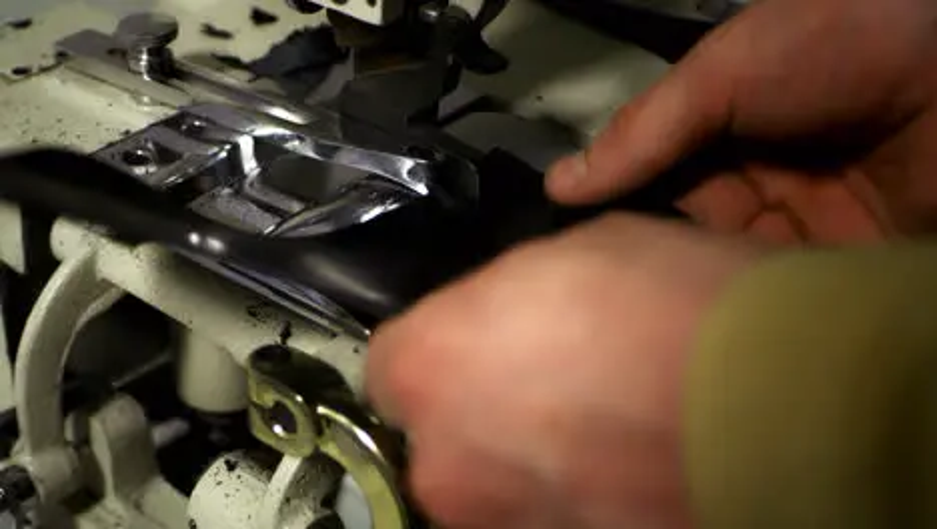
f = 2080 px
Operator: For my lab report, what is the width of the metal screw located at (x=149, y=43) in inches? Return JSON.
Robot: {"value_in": 0.6}
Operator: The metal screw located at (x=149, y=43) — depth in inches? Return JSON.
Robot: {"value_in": 22.3}
